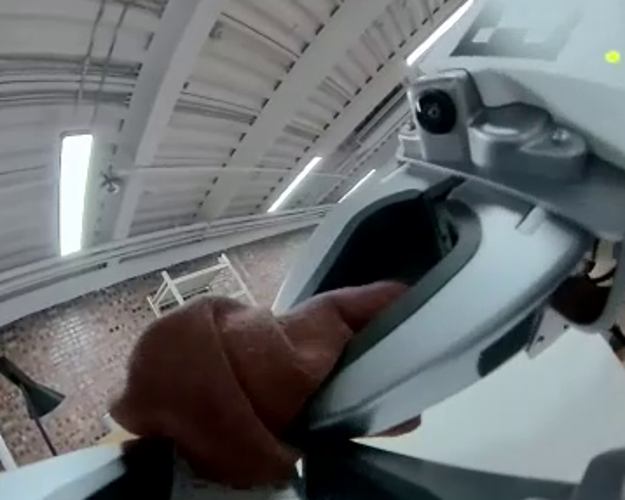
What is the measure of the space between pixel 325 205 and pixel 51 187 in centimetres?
594.2

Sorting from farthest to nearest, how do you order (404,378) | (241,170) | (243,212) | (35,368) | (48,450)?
(243,212) > (241,170) > (35,368) > (48,450) > (404,378)

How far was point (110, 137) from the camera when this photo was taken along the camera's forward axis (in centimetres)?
183.6

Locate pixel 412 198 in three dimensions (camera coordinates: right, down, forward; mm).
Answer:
(50, -26, 139)

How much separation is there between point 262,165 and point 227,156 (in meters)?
0.872

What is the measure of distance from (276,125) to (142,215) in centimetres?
201.7

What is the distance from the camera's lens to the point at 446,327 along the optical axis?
0.084m

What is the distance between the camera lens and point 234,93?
2551 mm

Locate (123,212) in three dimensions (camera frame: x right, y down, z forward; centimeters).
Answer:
(-181.0, -45.8, 220.1)

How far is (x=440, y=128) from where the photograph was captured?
0.459ft

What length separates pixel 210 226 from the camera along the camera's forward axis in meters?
3.763

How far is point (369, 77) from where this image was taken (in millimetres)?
4002

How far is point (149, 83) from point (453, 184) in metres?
2.274

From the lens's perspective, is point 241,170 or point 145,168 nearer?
point 145,168

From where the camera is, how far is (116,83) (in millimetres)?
1535

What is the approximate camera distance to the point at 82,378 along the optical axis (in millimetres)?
1711

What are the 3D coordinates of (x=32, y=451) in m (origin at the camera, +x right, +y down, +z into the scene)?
(-2.292, 1.656, 0.978)

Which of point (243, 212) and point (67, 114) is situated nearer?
point (67, 114)

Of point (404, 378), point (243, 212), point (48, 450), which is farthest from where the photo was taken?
point (243, 212)

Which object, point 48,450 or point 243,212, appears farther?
point 243,212

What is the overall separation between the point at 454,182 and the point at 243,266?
176.70 inches

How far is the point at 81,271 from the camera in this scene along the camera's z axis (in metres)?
2.325

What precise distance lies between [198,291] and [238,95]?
8.108ft
